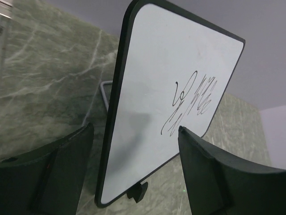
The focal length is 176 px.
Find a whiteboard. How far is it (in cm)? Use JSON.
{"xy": [147, 103], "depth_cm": 17.1}
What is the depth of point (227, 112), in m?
0.61
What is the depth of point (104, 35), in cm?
29.5
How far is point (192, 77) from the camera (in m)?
0.22
